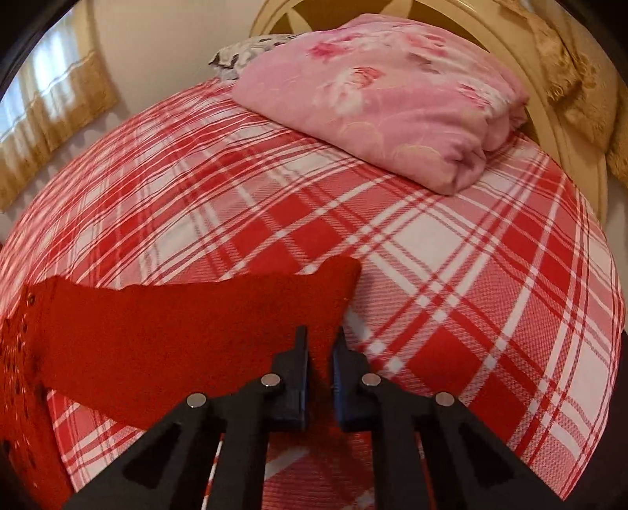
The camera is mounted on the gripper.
[request] Say the depth of the folded pink floral quilt at (385,94).
(A) 20.3 cm (B) 13.4 cm
[reply] (A) 20.3 cm
[request] What's the depth of point (394,86) in this frame?
(A) 33.0 cm (B) 20.0 cm
[reply] (B) 20.0 cm
[request] Is point (168,149) nearer the camera than point (242,183), or is it the reverse?
(A) point (242,183) (B) point (168,149)
[reply] (A) point (242,183)
[request] Quick one: depth of point (366,77)?
(A) 44.6 cm (B) 91.7 cm (C) 21.7 cm (D) 10.5 cm
[reply] (C) 21.7 cm
[request] How far is point (183,192) from where the picture was taken?
(A) 25.6 cm (B) 14.5 cm
[reply] (A) 25.6 cm
[request] Along the viewing direction, how far away is point (469,165)?
(A) 28.4 cm (B) 19.7 cm
[reply] (B) 19.7 cm
